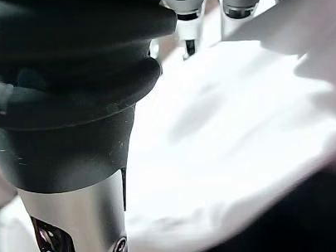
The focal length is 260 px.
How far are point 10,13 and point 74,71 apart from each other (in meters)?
0.013

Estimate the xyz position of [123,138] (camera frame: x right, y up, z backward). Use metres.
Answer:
(-0.012, -0.003, -0.073)

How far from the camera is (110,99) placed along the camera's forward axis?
0.060 meters

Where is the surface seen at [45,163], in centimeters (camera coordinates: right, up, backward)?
(-3.0, -0.9, -6.9)

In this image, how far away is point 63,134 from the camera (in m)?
0.062

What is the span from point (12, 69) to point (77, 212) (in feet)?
0.143

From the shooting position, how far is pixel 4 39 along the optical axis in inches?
1.92

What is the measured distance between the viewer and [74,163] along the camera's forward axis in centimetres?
6.9

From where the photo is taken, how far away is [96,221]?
0.080 meters

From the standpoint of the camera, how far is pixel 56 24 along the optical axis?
49mm

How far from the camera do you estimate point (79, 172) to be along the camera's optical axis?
2.81 inches

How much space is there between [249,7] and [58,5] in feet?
0.253

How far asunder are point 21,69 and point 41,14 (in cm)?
1.1

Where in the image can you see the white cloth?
[255, 125]

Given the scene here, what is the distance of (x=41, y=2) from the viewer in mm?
48
